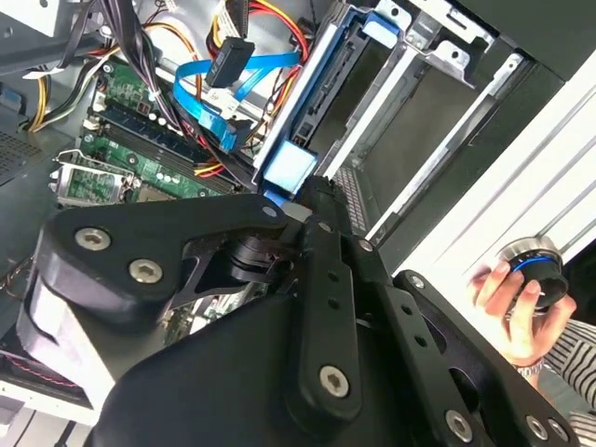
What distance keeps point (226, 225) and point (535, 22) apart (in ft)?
0.518

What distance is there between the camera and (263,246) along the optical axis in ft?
0.353

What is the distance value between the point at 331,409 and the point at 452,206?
0.551 feet

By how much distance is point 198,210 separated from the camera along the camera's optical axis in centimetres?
9.6

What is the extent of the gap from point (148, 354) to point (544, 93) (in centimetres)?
19.2

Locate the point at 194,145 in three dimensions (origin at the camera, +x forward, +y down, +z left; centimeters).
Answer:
(30.6, -6.3, 8.5)

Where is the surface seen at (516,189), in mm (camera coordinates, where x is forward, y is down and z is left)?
(386, -34, -232)

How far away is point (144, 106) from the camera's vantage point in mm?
327

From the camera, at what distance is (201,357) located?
0.064 m

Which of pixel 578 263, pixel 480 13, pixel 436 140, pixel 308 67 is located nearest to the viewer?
pixel 480 13

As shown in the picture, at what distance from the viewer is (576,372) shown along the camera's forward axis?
65.3cm

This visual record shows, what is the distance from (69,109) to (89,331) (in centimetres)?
33.7

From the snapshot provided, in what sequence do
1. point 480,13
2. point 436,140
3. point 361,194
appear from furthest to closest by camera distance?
point 361,194 → point 436,140 → point 480,13

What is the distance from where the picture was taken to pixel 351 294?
8.8cm

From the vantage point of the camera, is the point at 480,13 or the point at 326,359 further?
the point at 480,13

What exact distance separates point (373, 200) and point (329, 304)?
0.728 ft

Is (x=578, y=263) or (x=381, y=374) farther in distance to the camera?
(x=578, y=263)

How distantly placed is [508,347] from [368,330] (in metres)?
0.420

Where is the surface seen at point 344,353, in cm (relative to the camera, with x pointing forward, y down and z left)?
(7.0, 2.5, -0.9)

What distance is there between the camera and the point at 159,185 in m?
0.375

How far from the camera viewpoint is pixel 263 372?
0.066 meters

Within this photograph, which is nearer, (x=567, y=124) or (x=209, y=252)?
(x=209, y=252)

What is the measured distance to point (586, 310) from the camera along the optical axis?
0.647 metres
